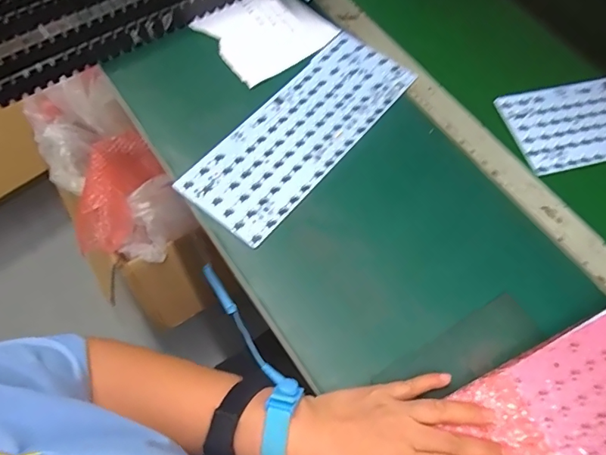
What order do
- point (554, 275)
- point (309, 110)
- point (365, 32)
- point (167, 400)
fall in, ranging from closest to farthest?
point (167, 400)
point (554, 275)
point (309, 110)
point (365, 32)

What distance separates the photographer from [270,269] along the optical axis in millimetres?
474

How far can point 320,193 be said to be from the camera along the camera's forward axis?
518 millimetres

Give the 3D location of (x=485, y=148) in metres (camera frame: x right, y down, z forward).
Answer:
(0.217, -0.095, 0.548)

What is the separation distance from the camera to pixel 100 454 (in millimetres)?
269

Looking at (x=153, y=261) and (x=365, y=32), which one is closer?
(x=365, y=32)

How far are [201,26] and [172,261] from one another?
1.454 ft

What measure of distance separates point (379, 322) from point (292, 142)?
0.228 m

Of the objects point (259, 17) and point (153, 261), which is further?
point (153, 261)

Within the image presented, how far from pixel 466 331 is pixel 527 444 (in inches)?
4.19

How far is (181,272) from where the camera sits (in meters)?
0.934

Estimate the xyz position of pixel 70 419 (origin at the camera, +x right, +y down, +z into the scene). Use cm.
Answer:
(-13.4, 11.1, 28.5)

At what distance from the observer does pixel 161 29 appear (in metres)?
0.622

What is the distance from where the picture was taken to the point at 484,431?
1.268 ft

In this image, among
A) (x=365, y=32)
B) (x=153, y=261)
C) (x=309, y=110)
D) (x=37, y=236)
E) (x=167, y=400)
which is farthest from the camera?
(x=37, y=236)

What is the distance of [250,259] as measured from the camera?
0.481 m

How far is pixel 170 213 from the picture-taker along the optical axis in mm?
891

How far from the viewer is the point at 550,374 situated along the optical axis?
0.406 m

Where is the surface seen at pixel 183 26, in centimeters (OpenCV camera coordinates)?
(-15.7, -26.7, 63.6)

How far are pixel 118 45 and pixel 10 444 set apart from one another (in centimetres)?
49.4

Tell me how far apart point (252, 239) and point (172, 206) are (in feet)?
1.462

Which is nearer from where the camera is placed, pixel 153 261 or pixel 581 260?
pixel 581 260

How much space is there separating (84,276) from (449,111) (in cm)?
109.0
